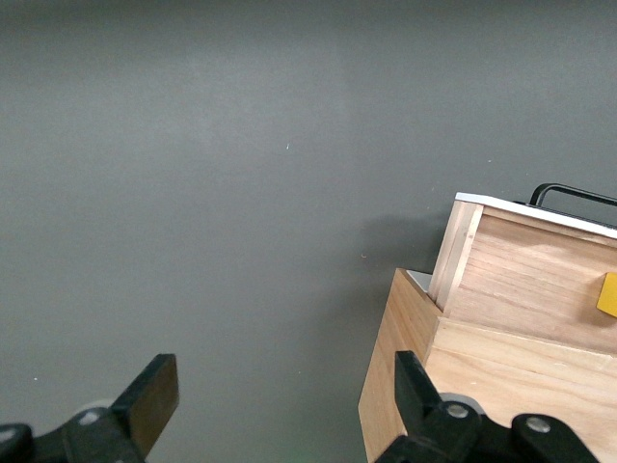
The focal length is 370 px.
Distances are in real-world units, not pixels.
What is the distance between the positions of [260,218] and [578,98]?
507 millimetres

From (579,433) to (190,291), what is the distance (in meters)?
0.549

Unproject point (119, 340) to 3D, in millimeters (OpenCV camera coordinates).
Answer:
(-325, 177, 628)

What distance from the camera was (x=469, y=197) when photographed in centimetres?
42.4

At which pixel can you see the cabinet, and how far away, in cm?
(384, 371), 53.9 cm

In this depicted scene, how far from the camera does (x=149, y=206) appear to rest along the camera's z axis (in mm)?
584

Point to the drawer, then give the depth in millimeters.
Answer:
(540,280), 468 millimeters

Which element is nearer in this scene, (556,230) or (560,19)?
(556,230)

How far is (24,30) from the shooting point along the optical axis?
537mm

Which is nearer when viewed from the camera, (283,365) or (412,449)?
(412,449)

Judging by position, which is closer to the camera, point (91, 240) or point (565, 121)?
point (565, 121)

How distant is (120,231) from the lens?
59.2cm

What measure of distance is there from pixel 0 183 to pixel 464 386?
2.356ft

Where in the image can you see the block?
(607, 294)

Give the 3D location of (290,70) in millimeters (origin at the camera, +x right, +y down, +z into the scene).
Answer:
(-30, -240, 543)

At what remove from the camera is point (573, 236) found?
1.485 feet

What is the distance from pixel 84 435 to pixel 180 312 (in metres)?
0.548

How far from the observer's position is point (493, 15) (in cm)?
52.7

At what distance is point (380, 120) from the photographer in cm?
55.5

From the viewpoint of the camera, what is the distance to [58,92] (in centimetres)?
55.2
